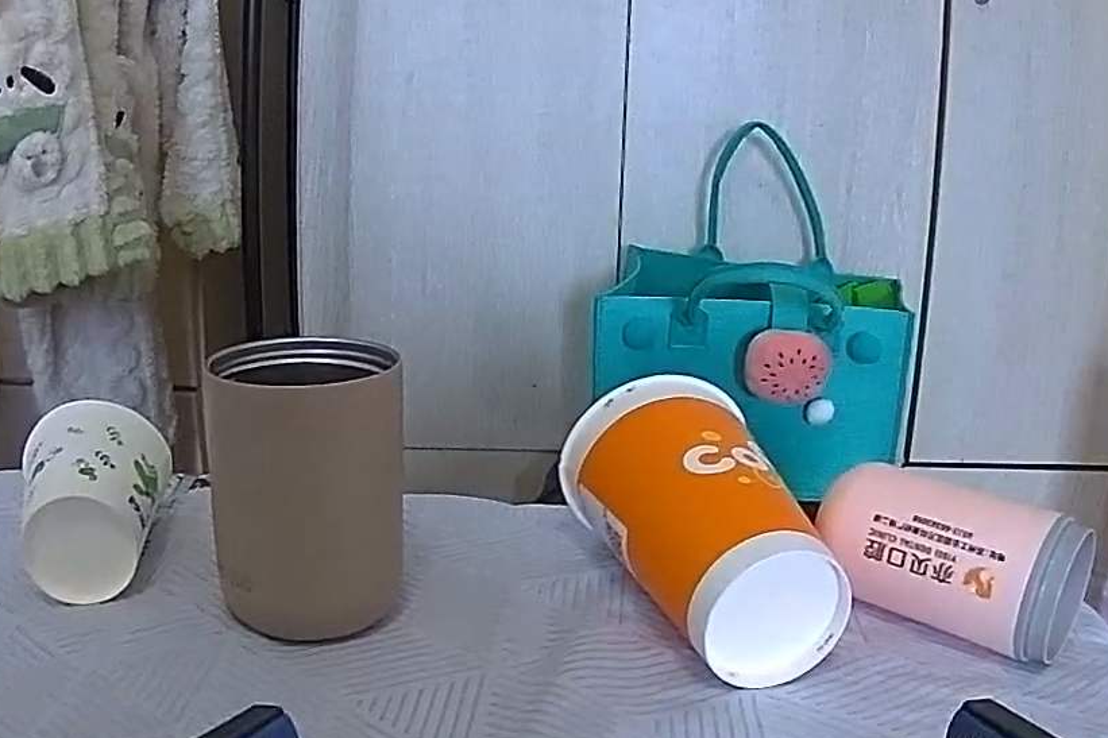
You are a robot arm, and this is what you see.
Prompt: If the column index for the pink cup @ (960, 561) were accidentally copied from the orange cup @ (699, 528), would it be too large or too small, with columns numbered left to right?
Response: too small

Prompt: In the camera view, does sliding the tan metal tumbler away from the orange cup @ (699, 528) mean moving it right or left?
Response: left

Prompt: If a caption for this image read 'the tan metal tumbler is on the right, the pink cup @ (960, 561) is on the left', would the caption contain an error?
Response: yes

